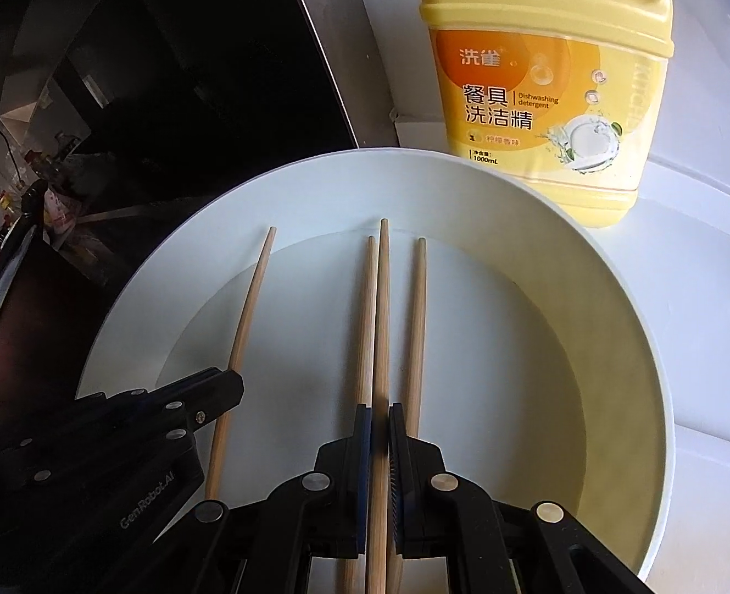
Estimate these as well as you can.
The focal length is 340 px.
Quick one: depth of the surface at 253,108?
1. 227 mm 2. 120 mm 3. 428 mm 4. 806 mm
1.
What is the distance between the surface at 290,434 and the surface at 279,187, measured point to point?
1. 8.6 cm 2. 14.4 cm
2.
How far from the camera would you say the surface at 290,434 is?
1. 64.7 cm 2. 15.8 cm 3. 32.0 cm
2.
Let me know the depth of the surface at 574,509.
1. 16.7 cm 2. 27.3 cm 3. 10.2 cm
3.
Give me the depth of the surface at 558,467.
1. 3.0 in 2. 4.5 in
2.
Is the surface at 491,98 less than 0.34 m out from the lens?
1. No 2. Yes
2.
